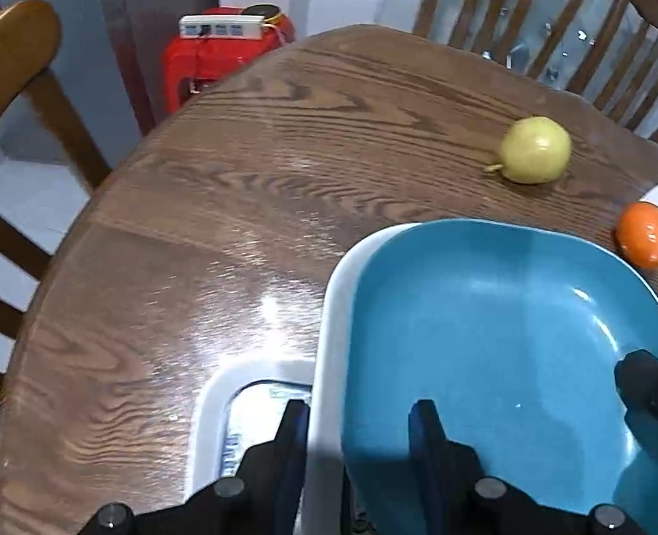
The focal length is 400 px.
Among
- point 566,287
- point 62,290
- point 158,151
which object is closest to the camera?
point 566,287

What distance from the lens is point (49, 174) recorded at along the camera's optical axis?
1199 mm

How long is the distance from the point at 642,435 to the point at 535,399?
51mm

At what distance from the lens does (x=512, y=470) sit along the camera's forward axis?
0.114 m

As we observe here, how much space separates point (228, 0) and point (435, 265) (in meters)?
1.242

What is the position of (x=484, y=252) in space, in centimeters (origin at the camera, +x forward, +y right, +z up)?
(14.7, 6.0, 0.7)

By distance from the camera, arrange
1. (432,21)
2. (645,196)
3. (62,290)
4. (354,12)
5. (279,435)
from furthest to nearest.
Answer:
(354,12) → (432,21) → (645,196) → (62,290) → (279,435)

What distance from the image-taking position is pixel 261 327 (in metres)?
0.234

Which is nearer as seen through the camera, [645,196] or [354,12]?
[645,196]

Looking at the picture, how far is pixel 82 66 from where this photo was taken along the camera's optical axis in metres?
0.781

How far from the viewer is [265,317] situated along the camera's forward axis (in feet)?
0.777

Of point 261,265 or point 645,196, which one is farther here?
point 645,196

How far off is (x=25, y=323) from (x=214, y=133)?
0.671ft

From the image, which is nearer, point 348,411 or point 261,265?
point 348,411

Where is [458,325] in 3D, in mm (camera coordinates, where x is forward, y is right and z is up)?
(140, 47, -21)

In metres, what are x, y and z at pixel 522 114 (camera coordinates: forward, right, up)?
(0.355, 0.193, 0.163)

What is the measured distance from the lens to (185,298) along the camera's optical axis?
23.8 centimetres

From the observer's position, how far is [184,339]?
227 millimetres

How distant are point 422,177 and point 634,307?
0.197 metres

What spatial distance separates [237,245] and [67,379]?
0.144m

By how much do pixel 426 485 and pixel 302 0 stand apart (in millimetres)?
1344

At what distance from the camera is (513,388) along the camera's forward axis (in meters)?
0.129

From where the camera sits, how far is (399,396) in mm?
124
